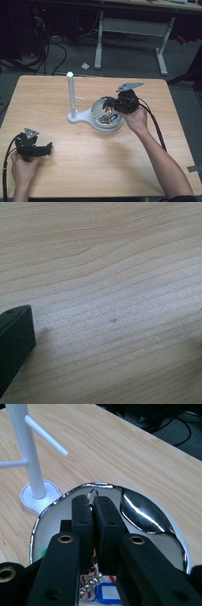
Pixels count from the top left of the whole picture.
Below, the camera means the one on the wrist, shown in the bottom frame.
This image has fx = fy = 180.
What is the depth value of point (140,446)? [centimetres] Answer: Maybe 37.2 centimetres.
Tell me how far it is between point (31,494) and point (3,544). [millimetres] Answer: Around 83 millimetres, point to point.
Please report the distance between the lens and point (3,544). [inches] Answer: It's 9.2 inches away.
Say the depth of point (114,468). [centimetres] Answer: Roughly 33.2 centimetres.
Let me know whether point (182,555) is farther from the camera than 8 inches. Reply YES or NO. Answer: NO
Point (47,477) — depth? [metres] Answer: Its depth is about 0.309 metres.
